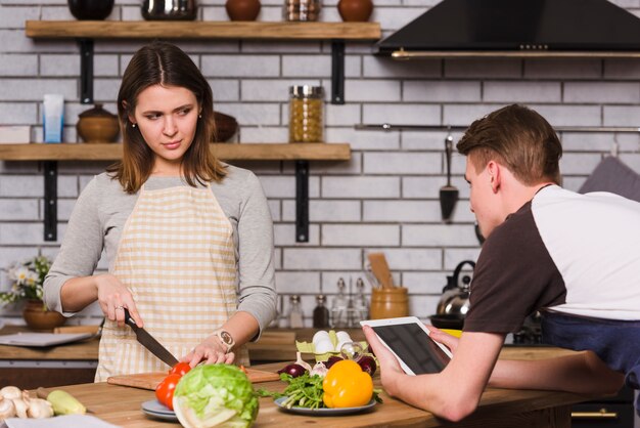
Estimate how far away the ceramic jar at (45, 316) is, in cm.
414.5
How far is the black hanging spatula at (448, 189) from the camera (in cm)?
436.7
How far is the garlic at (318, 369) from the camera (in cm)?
222.0
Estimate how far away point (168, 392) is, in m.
1.975
